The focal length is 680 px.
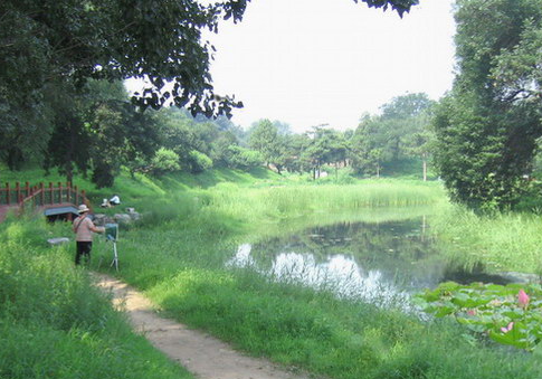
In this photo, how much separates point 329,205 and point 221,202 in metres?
10.7

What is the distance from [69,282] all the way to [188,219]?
2132 centimetres

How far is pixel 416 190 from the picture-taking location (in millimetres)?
52577

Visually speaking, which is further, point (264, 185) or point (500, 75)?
point (264, 185)

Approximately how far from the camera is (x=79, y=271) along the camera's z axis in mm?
9858

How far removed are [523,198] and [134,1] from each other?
85.2 ft

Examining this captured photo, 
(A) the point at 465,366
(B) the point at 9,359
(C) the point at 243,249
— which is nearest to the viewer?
(B) the point at 9,359

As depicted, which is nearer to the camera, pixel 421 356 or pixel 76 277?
pixel 421 356

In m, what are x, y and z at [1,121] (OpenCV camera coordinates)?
(-7.65, -1.91, 19.58)

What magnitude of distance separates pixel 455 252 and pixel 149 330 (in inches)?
657

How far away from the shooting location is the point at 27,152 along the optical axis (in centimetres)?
2679

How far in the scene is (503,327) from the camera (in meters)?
9.89

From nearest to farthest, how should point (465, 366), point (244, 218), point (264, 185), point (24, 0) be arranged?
1. point (465, 366)
2. point (24, 0)
3. point (244, 218)
4. point (264, 185)

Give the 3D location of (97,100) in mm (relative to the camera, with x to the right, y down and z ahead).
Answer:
(-7078, -3620, 28191)

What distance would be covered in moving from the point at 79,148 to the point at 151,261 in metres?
17.8

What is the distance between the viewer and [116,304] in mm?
10290

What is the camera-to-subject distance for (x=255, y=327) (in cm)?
961

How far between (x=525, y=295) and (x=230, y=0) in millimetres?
6655

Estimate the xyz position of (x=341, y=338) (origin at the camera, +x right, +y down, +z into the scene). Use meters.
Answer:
(0.93, 1.97, 8.82)

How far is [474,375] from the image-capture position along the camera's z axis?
683 centimetres

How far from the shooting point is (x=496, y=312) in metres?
10.8

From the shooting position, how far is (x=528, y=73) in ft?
89.4

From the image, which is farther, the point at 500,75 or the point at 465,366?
the point at 500,75
